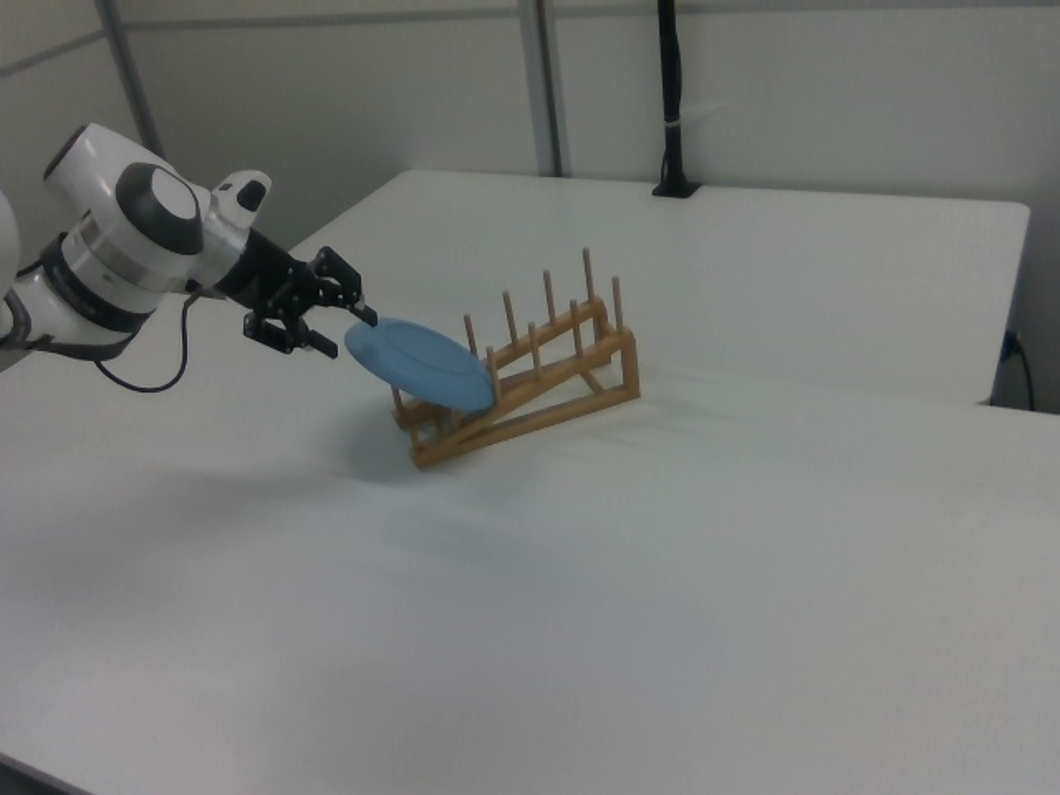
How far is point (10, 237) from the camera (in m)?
0.690
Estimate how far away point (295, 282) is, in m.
1.069
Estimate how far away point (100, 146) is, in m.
0.912
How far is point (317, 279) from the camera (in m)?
1.099
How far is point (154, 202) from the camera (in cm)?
87.4
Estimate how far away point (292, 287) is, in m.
1.073
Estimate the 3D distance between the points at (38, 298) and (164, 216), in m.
0.129
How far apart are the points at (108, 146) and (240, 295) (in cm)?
19.4
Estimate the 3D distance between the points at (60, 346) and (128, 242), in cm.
11.5
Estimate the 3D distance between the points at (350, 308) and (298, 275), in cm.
7.2
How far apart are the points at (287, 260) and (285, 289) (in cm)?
3.4
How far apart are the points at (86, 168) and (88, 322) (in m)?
0.138
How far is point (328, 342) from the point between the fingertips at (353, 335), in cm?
3.3
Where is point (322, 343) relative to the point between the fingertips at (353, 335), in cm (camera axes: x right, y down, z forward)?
-3.6, 1.0, -0.2
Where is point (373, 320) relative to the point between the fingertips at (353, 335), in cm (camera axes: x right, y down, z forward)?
2.6, -1.5, -2.3
